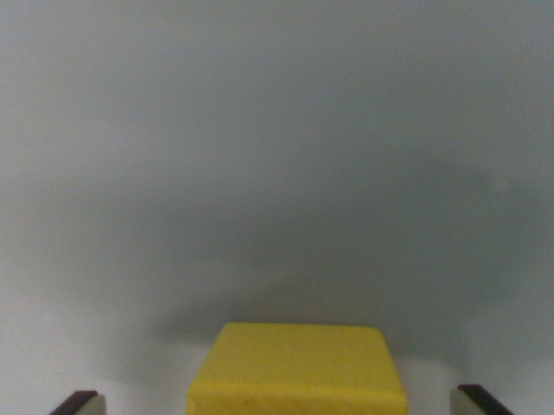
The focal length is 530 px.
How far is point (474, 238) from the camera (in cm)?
14.2
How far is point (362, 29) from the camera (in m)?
0.14
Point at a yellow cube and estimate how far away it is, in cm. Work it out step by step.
Location: (262, 369)
Edge pixels: (201, 369), (395, 369)
Size in pixels = 395 - 201 = 194 px
Actual size: about 4.1 cm
Distance = focal length * actual size / size in pixels = 530 * 4.1 / 194 = 11.2 cm
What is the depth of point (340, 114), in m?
0.14
